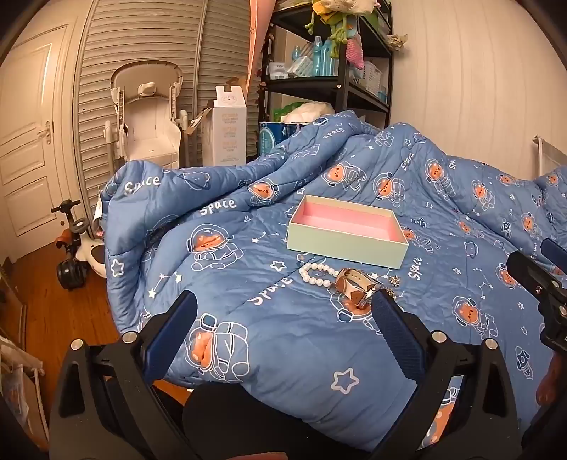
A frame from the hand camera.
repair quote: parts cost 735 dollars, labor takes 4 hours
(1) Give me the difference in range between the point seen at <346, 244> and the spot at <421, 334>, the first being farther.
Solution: approx. 10.5 inches
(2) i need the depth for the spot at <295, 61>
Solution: approx. 34.2 inches
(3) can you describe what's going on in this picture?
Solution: a gripper is reaching toward a bed with a blue space-print cover, where a pink-lined box sits near a string of white beads and a shiny brownish object. behind it there's a dark shelf full of odds and ends, a white door and a folded-looking pale chair. more dark gripper parts show at the right edge.
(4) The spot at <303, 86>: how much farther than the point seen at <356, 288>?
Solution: approx. 23.4 inches
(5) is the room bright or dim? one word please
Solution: bright
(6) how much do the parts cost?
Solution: 735 dollars
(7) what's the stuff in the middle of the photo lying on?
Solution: it's on a puffy blue cover with a space-themed print.
